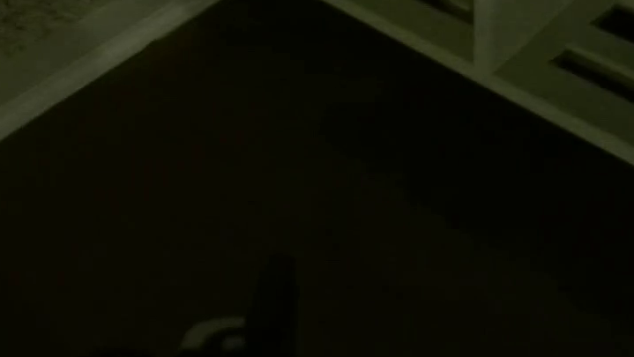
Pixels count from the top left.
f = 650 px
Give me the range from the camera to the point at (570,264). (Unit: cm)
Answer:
38.6 cm
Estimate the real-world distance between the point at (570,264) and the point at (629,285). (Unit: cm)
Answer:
3.4 cm
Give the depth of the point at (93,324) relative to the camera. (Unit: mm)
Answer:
423 mm
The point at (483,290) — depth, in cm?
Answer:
38.6 cm
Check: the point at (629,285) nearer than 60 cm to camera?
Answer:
yes
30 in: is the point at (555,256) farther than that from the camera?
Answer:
no
